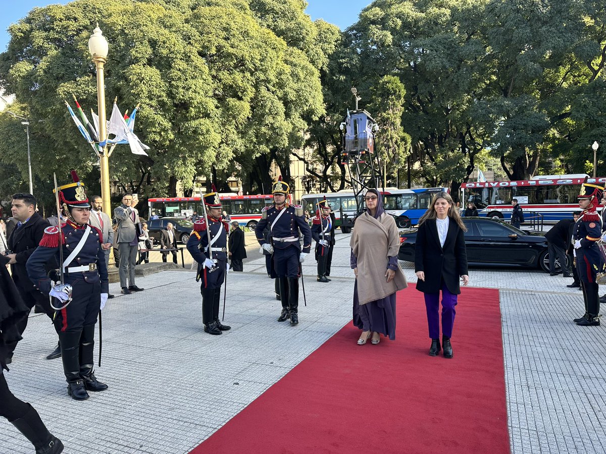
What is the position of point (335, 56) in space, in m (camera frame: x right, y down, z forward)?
(2.46, -12.87, 35.12)

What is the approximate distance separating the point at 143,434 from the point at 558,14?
3301 cm

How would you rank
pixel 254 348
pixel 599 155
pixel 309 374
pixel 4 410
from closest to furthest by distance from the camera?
1. pixel 4 410
2. pixel 309 374
3. pixel 254 348
4. pixel 599 155

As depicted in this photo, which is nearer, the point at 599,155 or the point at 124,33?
the point at 124,33

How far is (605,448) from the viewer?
10.7 feet

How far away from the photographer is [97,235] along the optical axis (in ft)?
15.2

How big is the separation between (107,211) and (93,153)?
56.3ft

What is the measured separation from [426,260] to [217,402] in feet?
8.91

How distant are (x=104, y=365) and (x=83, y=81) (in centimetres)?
2273

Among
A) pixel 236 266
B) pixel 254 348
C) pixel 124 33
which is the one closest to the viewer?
pixel 254 348

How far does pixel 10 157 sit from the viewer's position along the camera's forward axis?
101 feet

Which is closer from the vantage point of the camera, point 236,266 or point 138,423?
point 138,423

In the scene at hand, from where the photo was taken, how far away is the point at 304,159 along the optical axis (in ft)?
137

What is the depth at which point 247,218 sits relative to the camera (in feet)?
105

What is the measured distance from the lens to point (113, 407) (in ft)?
13.4

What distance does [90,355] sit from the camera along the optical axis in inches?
178

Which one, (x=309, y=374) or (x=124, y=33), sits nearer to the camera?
(x=309, y=374)

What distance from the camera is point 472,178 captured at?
59062 mm

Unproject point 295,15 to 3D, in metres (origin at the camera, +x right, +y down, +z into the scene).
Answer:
(-0.51, -14.81, 32.59)

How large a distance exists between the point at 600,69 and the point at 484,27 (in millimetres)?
7989

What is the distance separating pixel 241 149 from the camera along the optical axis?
2731 centimetres

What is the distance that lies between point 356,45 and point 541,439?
1420 inches

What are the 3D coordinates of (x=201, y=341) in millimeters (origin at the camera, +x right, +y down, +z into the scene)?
(-1300, 1475, 5973)
